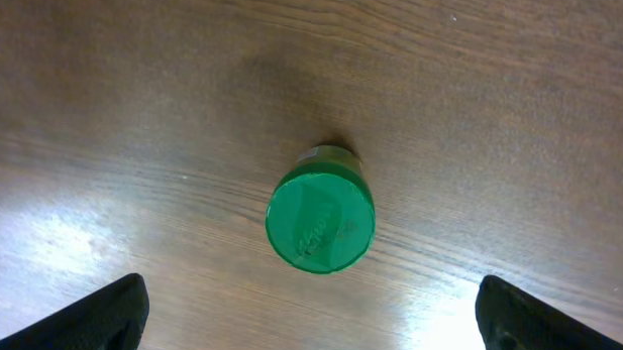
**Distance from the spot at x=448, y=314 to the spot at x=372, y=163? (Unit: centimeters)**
15.7 cm

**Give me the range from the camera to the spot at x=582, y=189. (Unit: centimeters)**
25.2 cm

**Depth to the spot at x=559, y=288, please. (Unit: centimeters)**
27.6 cm

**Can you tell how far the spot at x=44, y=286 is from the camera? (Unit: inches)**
13.3 in

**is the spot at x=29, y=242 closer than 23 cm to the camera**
nope

